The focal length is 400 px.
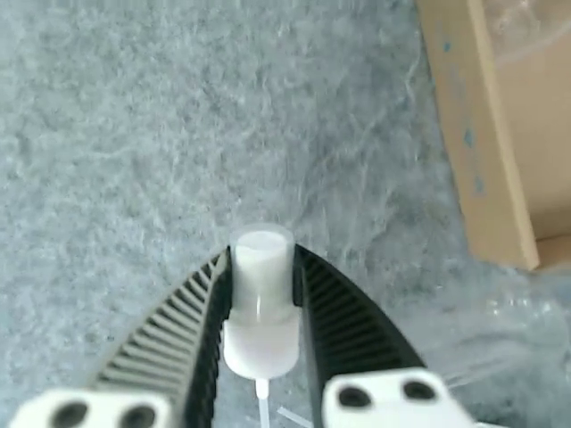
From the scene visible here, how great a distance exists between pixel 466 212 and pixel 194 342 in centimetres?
16.2

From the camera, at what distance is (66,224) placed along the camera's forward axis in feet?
0.663

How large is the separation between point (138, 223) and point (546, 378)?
220 mm

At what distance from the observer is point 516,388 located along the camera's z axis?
20.8 centimetres

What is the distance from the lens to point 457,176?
203mm

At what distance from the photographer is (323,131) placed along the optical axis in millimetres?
206

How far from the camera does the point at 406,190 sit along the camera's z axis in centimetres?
20.8

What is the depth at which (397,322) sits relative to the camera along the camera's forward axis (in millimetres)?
207

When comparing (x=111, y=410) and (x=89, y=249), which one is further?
(x=89, y=249)

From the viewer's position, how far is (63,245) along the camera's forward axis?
0.202 m

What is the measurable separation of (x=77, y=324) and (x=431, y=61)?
0.719 ft

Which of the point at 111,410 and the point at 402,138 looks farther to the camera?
the point at 402,138

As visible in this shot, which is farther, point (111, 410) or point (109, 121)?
point (109, 121)

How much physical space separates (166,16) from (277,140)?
0.083 meters

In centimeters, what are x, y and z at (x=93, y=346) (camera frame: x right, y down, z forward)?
(-9.2, 6.8, 20.3)

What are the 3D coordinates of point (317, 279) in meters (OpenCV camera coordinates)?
(0.011, 0.020, 0.116)

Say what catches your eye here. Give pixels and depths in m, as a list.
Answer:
- grey table (135, 135): 0.204 m
- cardboard box (482, 160): 0.177 m

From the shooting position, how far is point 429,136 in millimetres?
208
